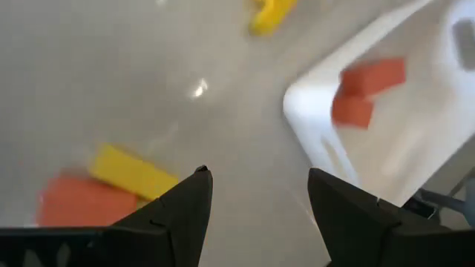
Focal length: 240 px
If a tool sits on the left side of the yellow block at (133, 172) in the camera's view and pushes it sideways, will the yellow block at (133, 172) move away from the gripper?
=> No.
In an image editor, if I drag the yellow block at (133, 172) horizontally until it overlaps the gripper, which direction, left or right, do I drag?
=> Right.
